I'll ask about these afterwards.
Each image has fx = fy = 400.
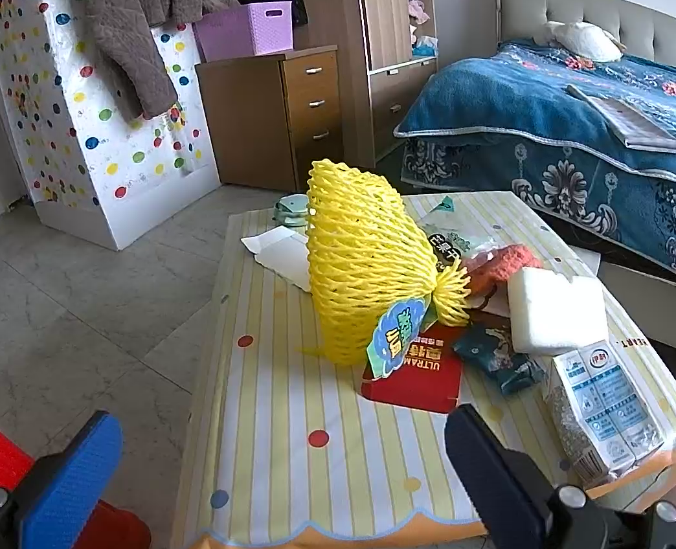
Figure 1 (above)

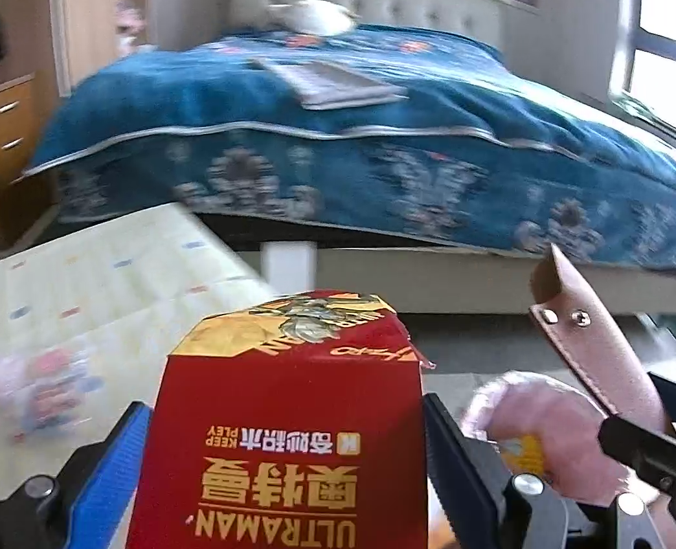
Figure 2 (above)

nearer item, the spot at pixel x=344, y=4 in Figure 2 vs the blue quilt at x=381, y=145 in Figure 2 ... blue quilt at x=381, y=145 in Figure 2
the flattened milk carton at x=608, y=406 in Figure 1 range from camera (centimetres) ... 24
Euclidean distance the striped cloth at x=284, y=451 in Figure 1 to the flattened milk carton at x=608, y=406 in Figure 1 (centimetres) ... 25
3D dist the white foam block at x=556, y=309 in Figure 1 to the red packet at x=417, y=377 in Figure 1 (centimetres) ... 13
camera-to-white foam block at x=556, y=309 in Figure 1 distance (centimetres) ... 30
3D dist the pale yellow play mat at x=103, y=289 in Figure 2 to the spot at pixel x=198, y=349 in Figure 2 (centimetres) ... 27
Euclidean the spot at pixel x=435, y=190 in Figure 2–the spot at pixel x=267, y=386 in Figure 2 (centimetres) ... 56
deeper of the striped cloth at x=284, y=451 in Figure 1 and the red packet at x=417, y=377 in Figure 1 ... red packet
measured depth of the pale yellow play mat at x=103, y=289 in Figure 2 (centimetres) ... 32
